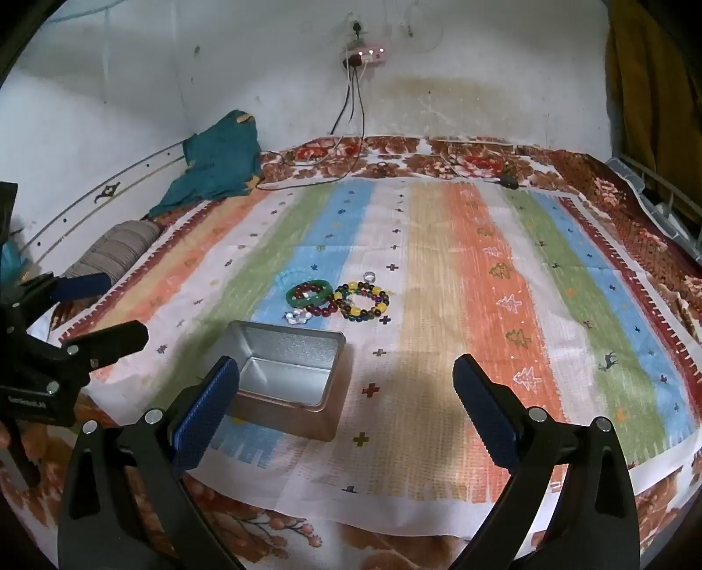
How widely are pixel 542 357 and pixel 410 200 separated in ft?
1.646

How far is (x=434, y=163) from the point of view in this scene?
2.772ft

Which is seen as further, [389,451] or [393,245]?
[393,245]

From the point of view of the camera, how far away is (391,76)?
0.824 meters

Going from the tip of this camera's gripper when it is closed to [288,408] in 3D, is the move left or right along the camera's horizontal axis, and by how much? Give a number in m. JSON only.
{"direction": "left", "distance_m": 0.054}

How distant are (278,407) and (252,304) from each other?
9.25 inches

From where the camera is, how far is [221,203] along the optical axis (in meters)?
0.830

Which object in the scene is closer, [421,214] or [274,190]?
[421,214]

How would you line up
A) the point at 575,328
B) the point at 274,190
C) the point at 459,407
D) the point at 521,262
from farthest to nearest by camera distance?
the point at 274,190 > the point at 521,262 > the point at 575,328 > the point at 459,407

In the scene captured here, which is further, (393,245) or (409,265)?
(393,245)

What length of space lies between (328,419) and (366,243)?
36.4cm

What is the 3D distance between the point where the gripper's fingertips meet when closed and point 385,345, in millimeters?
208

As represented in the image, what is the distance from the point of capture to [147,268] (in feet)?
1.860

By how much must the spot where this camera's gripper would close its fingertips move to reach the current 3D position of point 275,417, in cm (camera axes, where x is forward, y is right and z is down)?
(9.8, -7.2, 8.7)

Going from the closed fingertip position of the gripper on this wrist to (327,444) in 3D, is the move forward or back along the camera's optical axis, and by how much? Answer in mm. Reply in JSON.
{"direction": "forward", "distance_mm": 99}

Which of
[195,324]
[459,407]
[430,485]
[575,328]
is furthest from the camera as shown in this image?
[195,324]

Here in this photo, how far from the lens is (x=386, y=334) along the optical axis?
342 mm

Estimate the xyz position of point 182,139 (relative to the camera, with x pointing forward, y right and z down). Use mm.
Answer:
(1055, -879, -770)

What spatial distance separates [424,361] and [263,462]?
210 millimetres

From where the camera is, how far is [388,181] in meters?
0.784

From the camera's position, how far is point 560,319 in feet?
1.028

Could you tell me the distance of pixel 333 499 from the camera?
17.7 centimetres

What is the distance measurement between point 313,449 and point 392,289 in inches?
10.23

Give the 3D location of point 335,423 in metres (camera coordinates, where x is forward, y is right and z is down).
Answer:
(0.241, -0.014, 0.134)

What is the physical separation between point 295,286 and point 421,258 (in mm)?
220

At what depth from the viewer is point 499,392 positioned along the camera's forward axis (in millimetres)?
79

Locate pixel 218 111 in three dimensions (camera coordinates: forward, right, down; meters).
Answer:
(1.030, -0.664, -0.886)
